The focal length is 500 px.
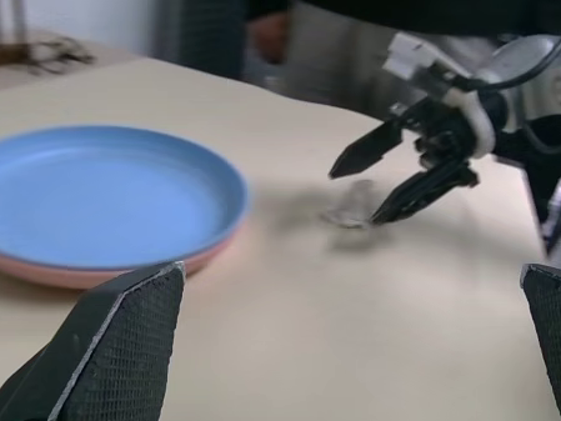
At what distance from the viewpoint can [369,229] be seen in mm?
412

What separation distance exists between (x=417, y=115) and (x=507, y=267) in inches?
5.71

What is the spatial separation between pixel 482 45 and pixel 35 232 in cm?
75.8

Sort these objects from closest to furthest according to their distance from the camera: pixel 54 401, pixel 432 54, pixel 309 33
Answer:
1. pixel 54 401
2. pixel 432 54
3. pixel 309 33

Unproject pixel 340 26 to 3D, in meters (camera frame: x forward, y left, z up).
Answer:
(0.852, -0.104, 0.314)

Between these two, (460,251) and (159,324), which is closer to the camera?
(159,324)

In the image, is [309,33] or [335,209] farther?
[309,33]

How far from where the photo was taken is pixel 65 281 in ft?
0.880

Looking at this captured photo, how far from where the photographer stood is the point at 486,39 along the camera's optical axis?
0.814 m

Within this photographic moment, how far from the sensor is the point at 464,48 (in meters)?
0.811

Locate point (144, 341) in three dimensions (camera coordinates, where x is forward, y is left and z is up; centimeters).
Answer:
(8.1, 2.2, -2.2)

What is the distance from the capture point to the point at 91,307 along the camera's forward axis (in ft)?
0.243

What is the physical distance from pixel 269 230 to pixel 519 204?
11.79 inches

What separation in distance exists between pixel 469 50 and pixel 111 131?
63.0 centimetres

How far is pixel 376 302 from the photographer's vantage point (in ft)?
1.055

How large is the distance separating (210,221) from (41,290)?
4.73 inches

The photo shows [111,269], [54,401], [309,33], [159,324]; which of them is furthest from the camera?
[309,33]

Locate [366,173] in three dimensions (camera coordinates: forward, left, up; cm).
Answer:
(51.0, -9.0, 3.8)

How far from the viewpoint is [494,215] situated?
481 mm

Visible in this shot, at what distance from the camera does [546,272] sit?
9.0cm

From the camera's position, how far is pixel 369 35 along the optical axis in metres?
0.838

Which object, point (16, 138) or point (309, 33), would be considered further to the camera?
point (309, 33)
